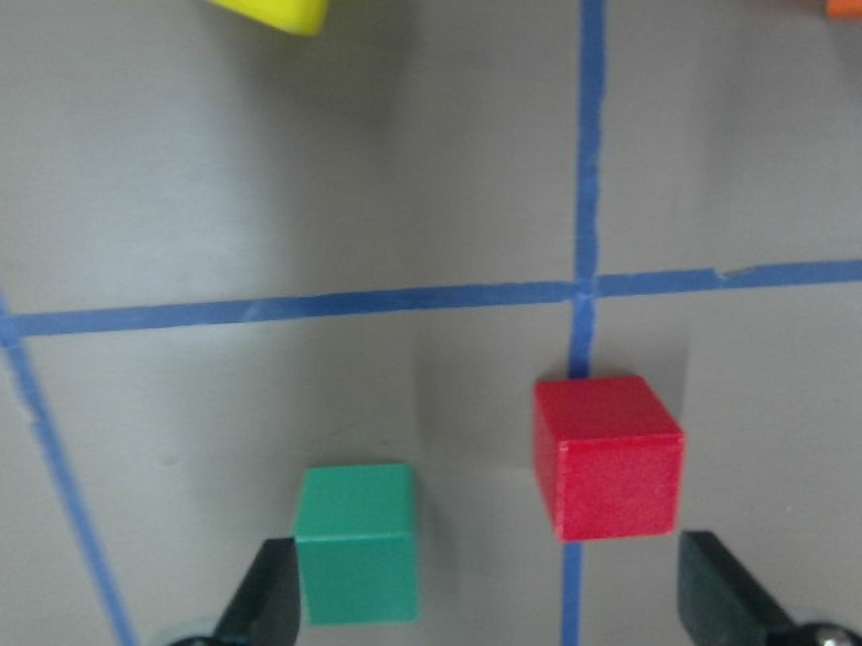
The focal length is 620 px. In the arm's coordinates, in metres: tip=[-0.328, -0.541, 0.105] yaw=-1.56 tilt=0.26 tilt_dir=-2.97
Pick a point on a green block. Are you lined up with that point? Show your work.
Green block: at (354, 532)
Going straight down, the gripper lands at: (452, 358)
Gap right in the image ≈ -0.043 m
Gap up in the image ≈ -0.055 m
Image right, in the arm's axes = (cos(yaw), sin(yaw)) = (cos(-1.56), sin(-1.56)) = (0.011, -1.000)
Image up, in the arm's axes = (-sin(yaw), cos(yaw)) = (1.000, 0.011)
Move = gap right · image right + gap up · image up = -0.043 · (0.011, -1.000) + (-0.055) · (1.000, 0.011) = (-0.055, 0.042) m
Goal = tip + move = (-0.328, -0.541) + (-0.055, 0.042) = (-0.383, -0.499) m
Length of the move = √((-0.055)² + 0.042²) = 0.069 m
Lined up (within 0.02 m)? 0.069 ≥ 0.02, so no
